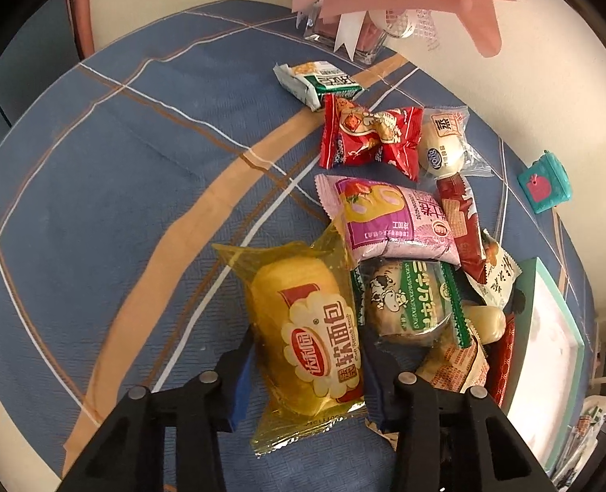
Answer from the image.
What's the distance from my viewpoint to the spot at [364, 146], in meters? 0.169m
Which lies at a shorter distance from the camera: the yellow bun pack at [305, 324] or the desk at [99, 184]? the yellow bun pack
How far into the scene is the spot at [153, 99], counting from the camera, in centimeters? 17.2cm
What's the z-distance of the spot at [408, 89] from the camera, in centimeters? 26.9cm
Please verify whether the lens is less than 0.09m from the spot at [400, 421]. yes
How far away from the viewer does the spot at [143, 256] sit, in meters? 0.128m
